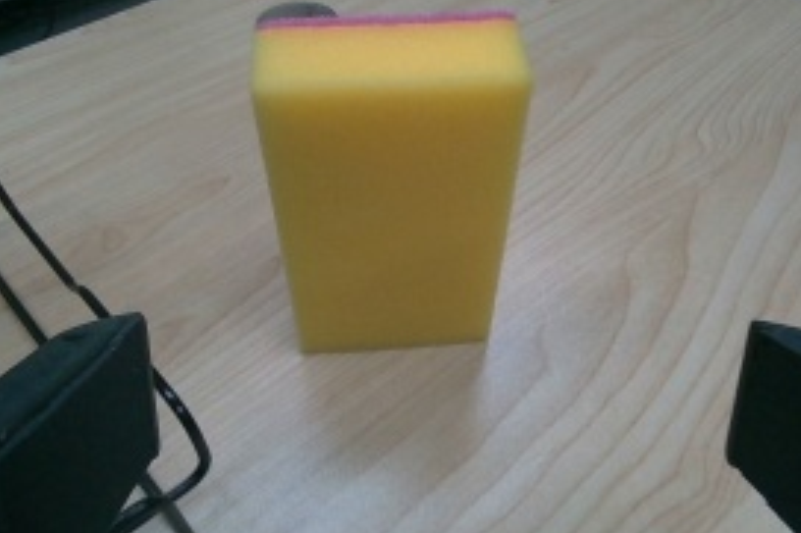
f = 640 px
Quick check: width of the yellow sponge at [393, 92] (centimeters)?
6.6

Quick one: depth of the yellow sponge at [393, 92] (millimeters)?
155

